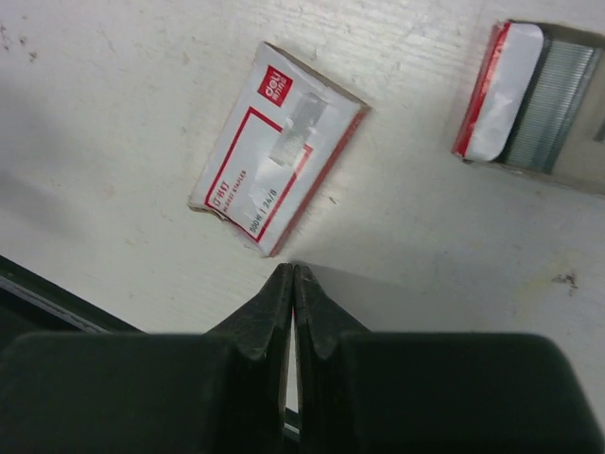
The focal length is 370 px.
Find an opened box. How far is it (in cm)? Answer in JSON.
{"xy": [529, 105], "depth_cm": 10.3}
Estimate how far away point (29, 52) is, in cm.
16.3
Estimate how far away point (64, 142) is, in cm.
17.1
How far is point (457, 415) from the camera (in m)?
0.030
